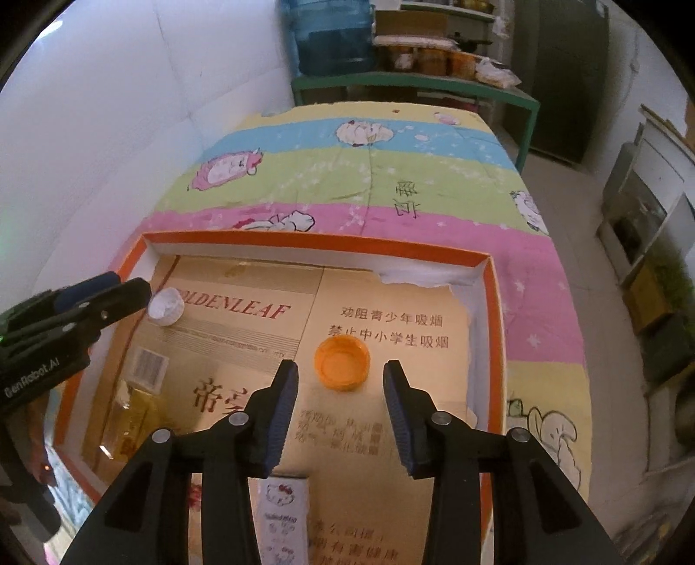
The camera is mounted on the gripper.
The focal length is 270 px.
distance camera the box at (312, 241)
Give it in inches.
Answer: From where the picture was taken, the box at (312, 241) is about 7.0 inches away.
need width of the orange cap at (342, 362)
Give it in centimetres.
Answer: The span of the orange cap at (342, 362) from edge to edge is 3.1 centimetres.
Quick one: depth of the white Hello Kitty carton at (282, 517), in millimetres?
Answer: In camera coordinates, the white Hello Kitty carton at (282, 517) has a depth of 98 millimetres.
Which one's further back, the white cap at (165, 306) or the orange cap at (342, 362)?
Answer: Of the pair the white cap at (165, 306) and the orange cap at (342, 362), the one farther out is the white cap.
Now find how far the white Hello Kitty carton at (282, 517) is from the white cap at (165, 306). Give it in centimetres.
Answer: The Euclidean distance from the white cap at (165, 306) to the white Hello Kitty carton at (282, 517) measures 16.9 centimetres.
